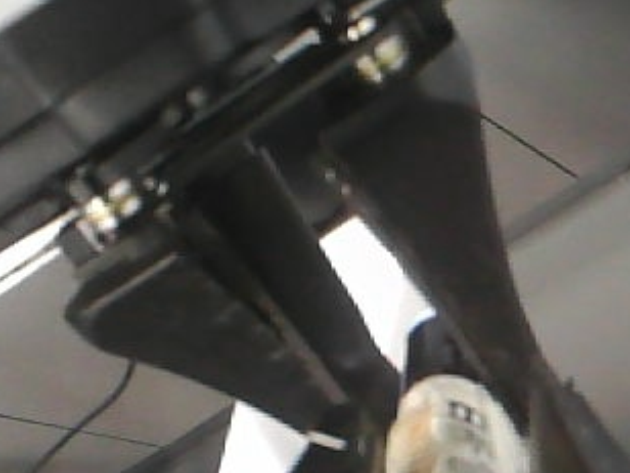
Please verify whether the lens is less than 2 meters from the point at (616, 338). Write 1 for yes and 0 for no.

1

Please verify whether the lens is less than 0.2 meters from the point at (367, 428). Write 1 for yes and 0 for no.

1

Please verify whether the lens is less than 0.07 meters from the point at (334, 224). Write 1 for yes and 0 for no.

0

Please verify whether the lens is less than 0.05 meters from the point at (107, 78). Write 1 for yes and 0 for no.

0

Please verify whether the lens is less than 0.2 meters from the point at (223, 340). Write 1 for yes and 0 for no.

1

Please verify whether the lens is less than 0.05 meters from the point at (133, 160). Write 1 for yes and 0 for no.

0

